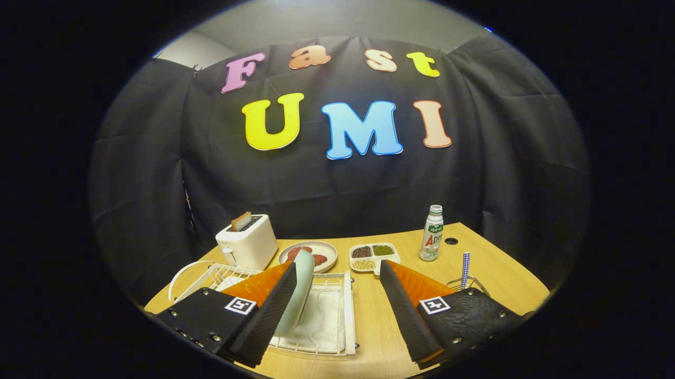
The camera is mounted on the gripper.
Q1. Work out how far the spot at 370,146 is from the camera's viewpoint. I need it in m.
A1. It's 0.746 meters away.

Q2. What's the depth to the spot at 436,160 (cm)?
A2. 76.4 centimeters.

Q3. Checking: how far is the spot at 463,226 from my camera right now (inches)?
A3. Roughly 24.1 inches from the viewpoint.

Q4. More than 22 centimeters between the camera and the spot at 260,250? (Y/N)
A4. Y

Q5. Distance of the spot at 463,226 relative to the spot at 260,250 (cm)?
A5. 80.0 centimeters or so.

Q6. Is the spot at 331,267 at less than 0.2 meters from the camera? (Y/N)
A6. N

